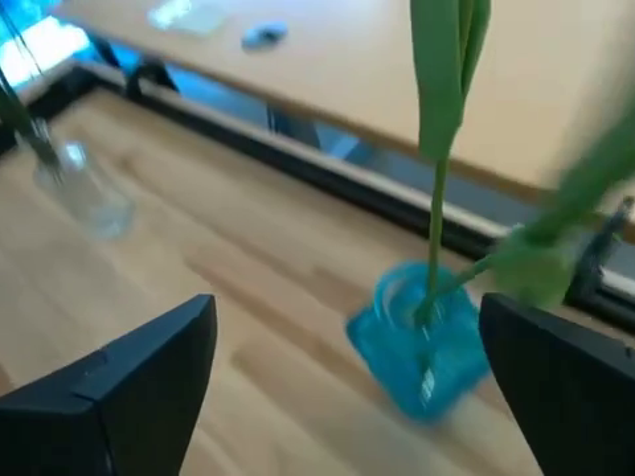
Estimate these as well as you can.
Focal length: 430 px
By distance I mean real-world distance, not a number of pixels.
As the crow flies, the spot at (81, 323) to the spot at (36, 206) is 0.217 m.
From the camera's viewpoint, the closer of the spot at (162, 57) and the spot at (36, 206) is the spot at (36, 206).
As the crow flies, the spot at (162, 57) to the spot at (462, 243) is 0.608 m.
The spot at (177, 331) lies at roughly 0.082 m from the camera.
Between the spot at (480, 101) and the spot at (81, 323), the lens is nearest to the spot at (81, 323).
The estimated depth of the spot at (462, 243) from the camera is 0.360 m.
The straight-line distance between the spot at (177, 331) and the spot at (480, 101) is 0.477 m.
